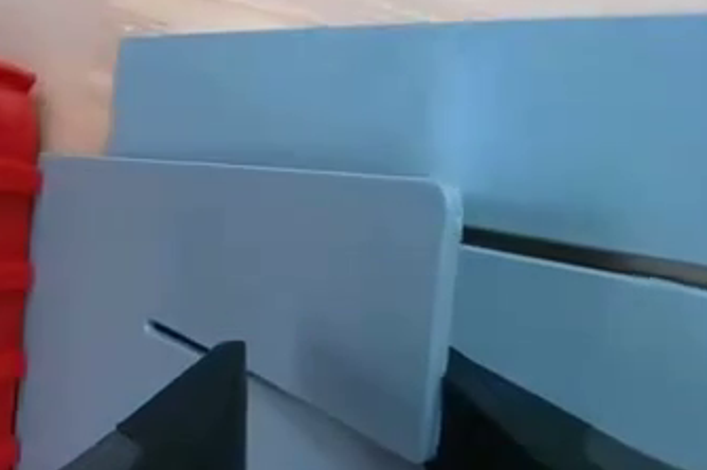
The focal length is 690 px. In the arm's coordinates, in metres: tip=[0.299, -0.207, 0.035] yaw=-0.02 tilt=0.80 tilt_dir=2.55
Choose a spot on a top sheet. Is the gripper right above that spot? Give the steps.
Top sheet: at (261, 272)
Where the gripper would land: (334, 367)
Gap right in the image ≈ -0.016 m
Gap up in the image ≈ 0.015 m
Image right, in the arm's axes = (cos(yaw), sin(yaw)) = (cos(-0.02), sin(-0.02)) = (1.000, -0.020)
Image up, in the arm's axes = (-sin(yaw), cos(yaw)) = (0.020, 1.000)
Move = gap right × image right + gap up × image up = -0.016 × (1.000, -0.020) + 0.015 × (0.020, 1.000) = (-0.016, 0.015) m
Goal = tip + move = (0.299, -0.207) + (-0.016, 0.015) = (0.283, -0.192) m
Distance to move = √((-0.016)² + 0.015²) = 0.022 m
Lined up (within 0.02 m)? 0.022 ≥ 0.02, so no
